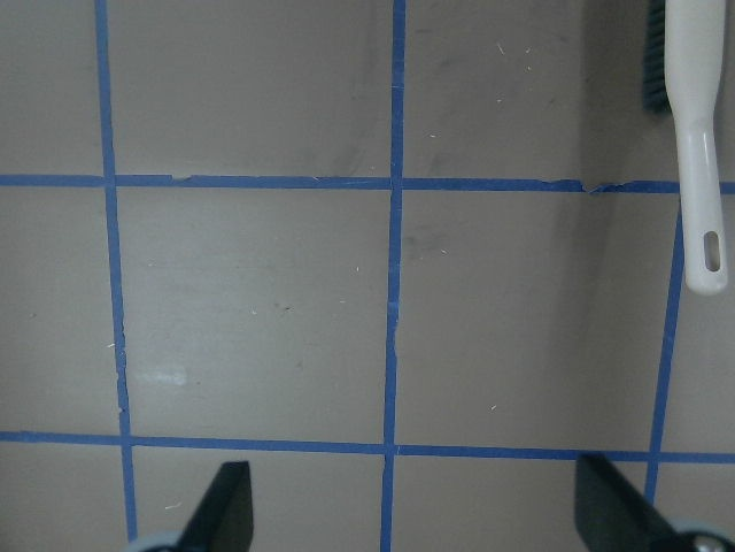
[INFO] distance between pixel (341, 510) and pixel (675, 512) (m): 0.310
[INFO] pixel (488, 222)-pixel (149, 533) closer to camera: pixel (488, 222)
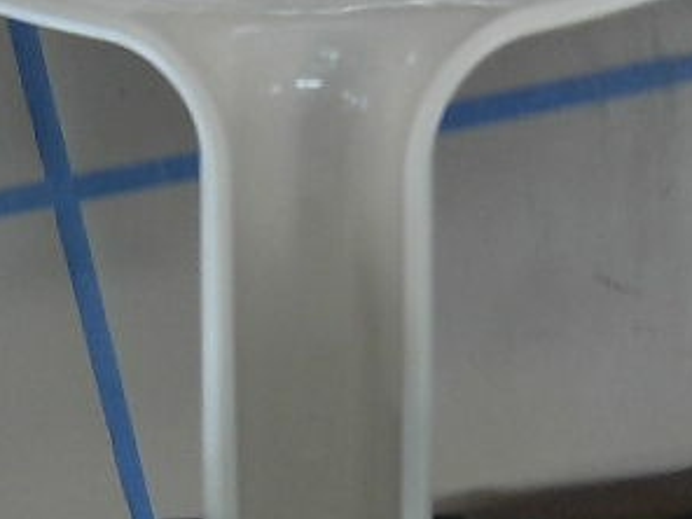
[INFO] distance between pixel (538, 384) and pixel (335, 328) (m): 0.272
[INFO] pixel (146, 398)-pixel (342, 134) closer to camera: pixel (342, 134)
